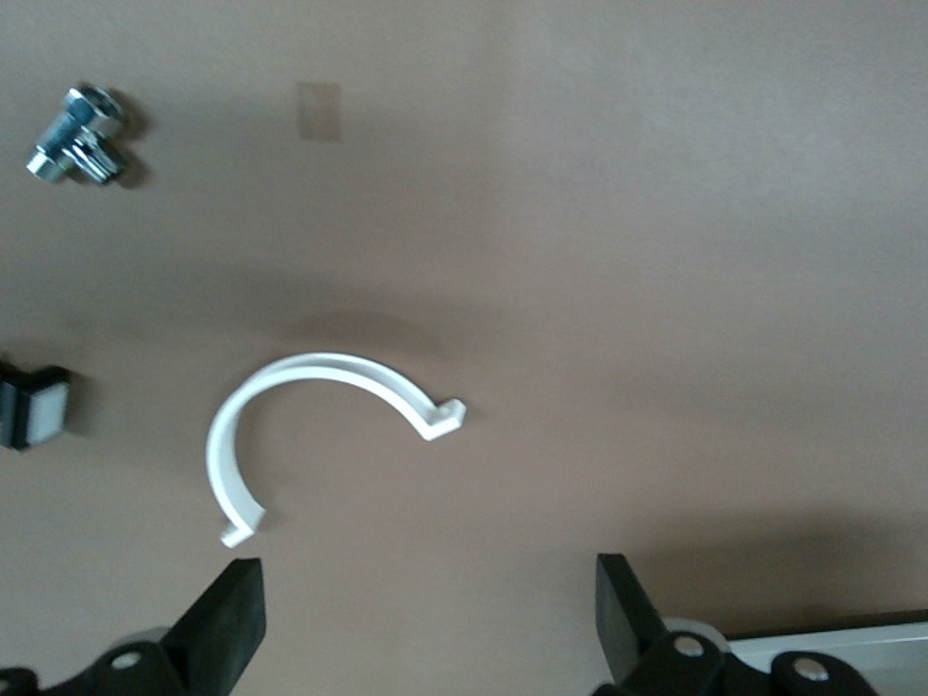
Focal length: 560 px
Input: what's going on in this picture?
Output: a black two-fingered gripper is over a plain beige-brown surface with a white curved plastic piece, a shiny metal fitting and a small black and grey object partly out of frame on the left.
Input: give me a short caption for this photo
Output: gripper above a few scattered parts
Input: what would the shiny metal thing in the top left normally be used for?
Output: it looks like a tee-shaped pipe fitting, which is used to join pipes or hoses together.
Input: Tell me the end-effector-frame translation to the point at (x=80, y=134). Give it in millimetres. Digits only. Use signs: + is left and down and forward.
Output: [197, -168, 148]
